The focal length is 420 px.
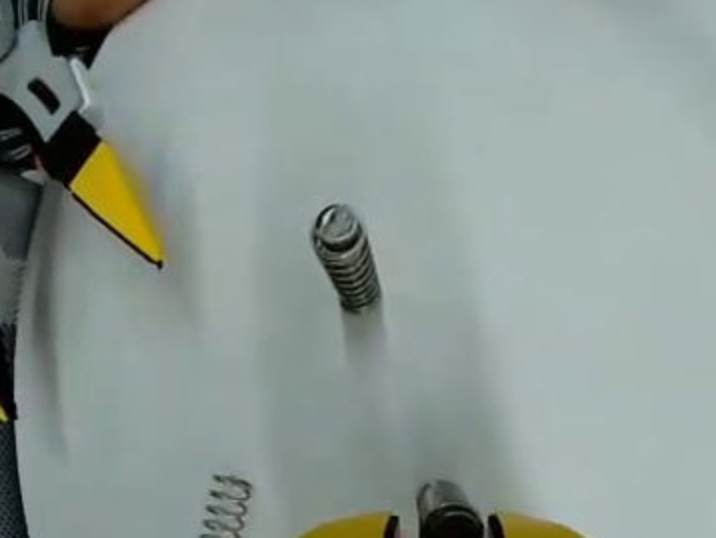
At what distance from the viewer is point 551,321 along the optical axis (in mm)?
152

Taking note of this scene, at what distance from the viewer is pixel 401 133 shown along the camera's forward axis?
7.75 inches

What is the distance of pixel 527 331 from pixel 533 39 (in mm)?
191

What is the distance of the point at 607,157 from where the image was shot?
0.596 feet

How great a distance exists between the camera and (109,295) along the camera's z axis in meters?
0.18

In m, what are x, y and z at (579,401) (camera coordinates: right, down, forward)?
(0.082, 0.048, 0.137)

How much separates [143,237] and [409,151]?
12.0 centimetres

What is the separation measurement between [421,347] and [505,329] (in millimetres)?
33

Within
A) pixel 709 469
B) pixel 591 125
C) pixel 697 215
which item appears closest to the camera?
pixel 709 469

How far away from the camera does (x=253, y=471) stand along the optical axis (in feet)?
0.47

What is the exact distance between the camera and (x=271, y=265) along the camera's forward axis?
17.6 cm

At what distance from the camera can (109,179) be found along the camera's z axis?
0.13 m

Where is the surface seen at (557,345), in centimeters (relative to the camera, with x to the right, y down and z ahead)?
(7.6, 2.8, 14.7)

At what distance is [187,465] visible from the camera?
0.15 metres

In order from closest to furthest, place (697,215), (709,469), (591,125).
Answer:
(709,469), (697,215), (591,125)

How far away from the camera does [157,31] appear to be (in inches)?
11.11

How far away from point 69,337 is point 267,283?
113 millimetres

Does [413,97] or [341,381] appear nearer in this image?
[341,381]

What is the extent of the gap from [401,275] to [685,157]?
175 millimetres

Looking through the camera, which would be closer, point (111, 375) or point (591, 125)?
point (111, 375)

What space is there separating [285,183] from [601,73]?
194 millimetres

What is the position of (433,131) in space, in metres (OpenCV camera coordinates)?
(0.034, -0.067, 0.196)
